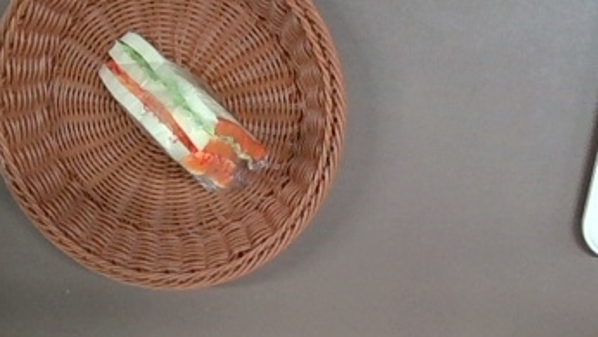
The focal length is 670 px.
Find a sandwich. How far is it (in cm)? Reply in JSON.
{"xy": [182, 114], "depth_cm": 48.6}
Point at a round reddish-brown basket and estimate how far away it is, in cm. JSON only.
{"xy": [73, 192], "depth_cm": 59.8}
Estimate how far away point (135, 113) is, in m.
0.512
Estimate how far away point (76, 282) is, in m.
0.641
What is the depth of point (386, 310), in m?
0.638
